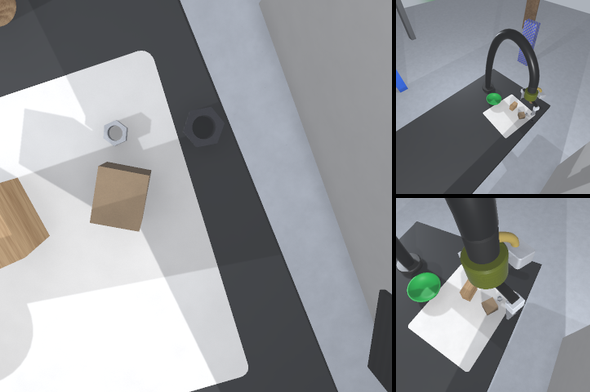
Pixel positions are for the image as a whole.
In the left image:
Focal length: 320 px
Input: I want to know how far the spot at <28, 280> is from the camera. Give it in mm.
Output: roughly 249 mm
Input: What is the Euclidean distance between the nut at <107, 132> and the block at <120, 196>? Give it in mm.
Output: roughly 50 mm
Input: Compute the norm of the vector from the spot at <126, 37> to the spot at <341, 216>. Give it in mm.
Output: roughly 924 mm
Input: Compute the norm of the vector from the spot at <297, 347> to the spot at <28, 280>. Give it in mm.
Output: roughly 233 mm
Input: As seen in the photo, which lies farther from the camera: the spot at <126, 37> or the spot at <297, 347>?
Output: the spot at <297, 347>
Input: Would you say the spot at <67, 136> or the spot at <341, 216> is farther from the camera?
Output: the spot at <341, 216>
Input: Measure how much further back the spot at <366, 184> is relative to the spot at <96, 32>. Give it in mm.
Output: roughly 557 mm
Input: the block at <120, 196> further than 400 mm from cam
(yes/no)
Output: no
